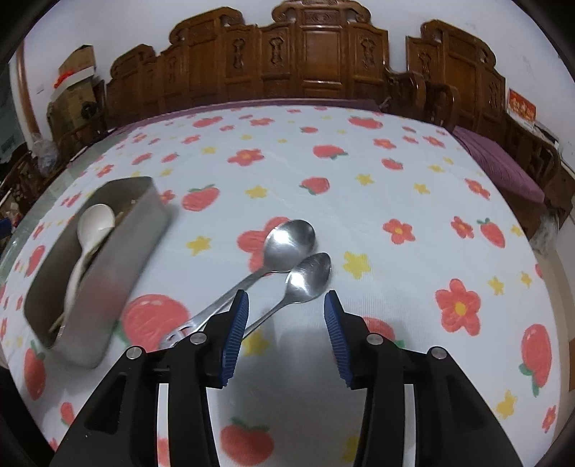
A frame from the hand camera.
How far is pixel column 467, row 252 from me, looking through this camera? Round it. Spell it out. Answer: Eighteen centimetres
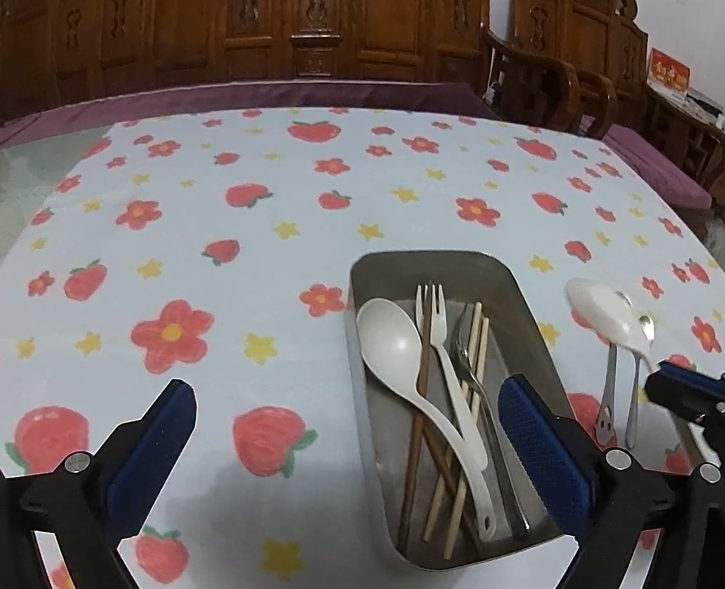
How far is pixel column 351, row 299 from me, looking through this camera? Round it. Spell it out. Answer: Twenty-four centimetres
